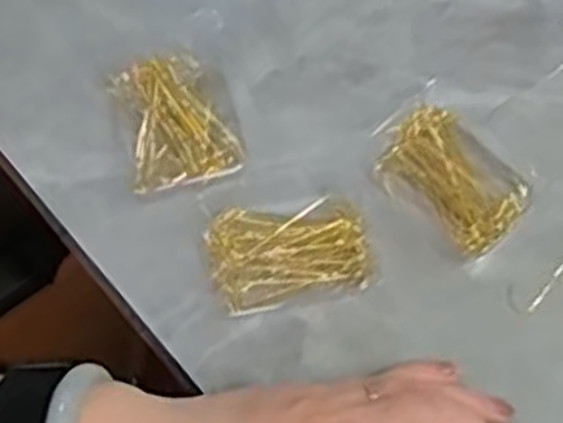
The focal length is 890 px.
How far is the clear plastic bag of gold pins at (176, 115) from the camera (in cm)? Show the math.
Endpoints: (157, 54), (189, 184)
Real size ≈ 6.3 cm
Size in the image = √((189 - 157)² + (184 - 54)²) = 134 px
Depth = focal length × real size / size in the image = 890 × 6.3 / 134 = 41.8 cm
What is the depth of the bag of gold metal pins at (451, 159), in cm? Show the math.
Endpoints: (388, 117), (502, 240)
Real size ≈ 7.8 cm
Size in the image = √((502 - 388)² + (240 - 117)²) = 168 px
Depth = focal length × real size / size in the image = 890 × 7.8 / 168 = 41.3 cm
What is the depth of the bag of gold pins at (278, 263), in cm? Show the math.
Endpoints: (209, 270), (366, 235)
Real size ≈ 7.2 cm
Size in the image = √((366 - 209)² + (270 - 235)²) = 161 px
Depth = focal length × real size / size in the image = 890 × 7.2 / 161 = 39.8 cm
